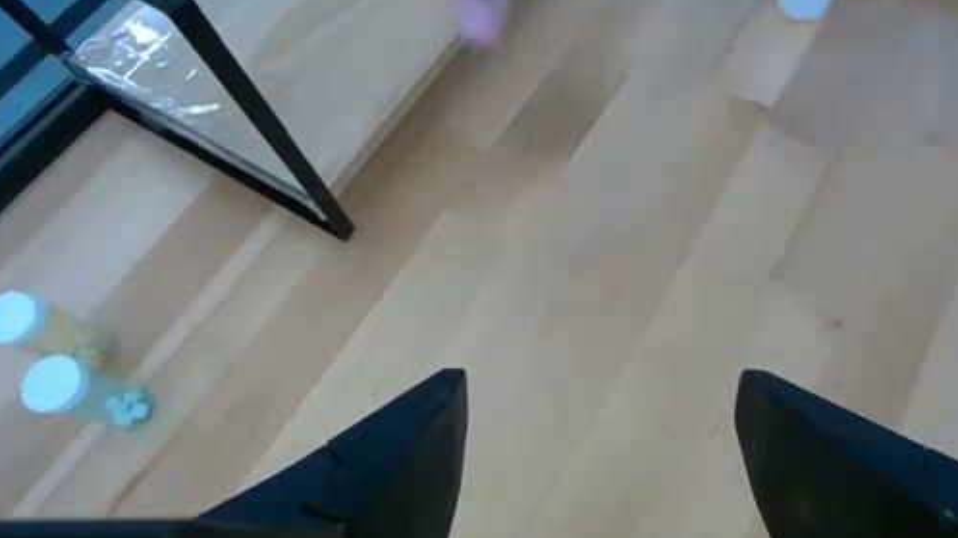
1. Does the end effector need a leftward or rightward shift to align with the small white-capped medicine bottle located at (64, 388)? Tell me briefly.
That's left.
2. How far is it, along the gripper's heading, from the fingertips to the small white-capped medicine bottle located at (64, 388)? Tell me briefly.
Something like 15.4 centimeters.
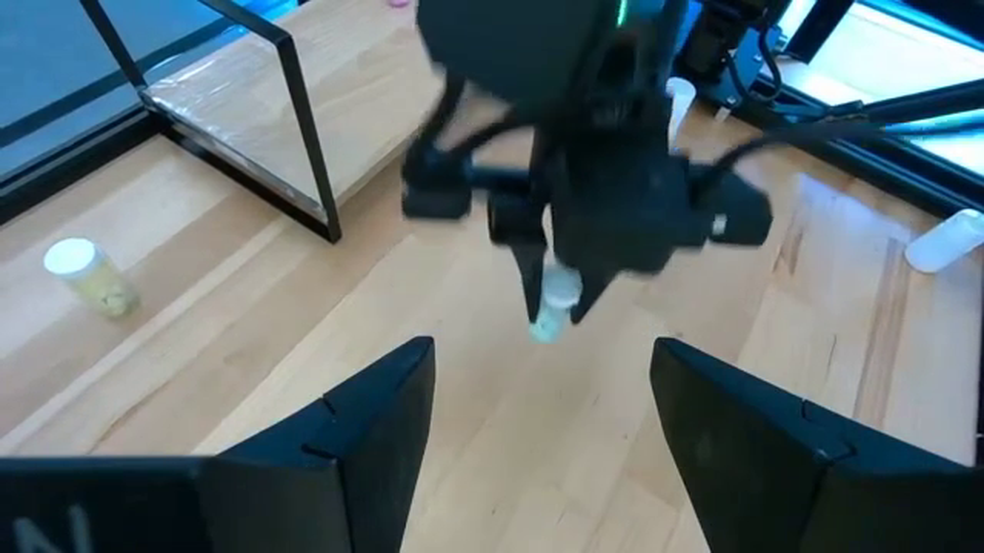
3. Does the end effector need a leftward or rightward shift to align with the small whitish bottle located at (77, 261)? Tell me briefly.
That's left.
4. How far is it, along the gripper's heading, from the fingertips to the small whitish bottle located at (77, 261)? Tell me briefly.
Something like 18.7 centimeters.
